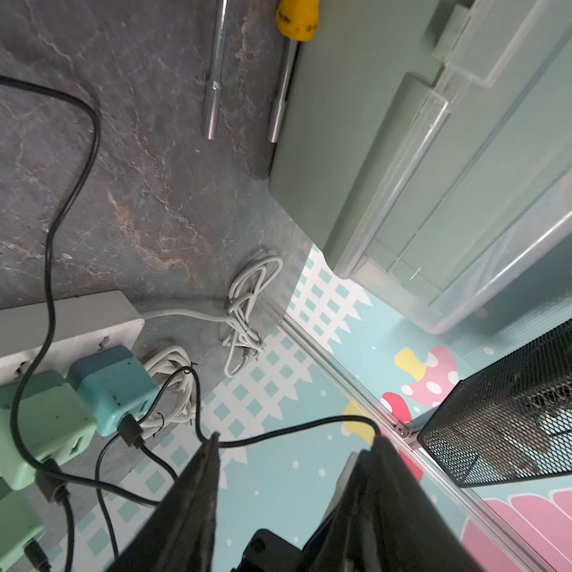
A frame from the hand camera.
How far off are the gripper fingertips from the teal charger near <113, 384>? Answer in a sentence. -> The teal charger near <113, 384> lies roughly 6.6 inches from the fingertips.
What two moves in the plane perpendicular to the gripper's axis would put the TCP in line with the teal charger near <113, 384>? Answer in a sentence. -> The alignment correction needed for the teal charger near <113, 384> in gripper coordinates is 4.7 inches left and 2.7 inches down.
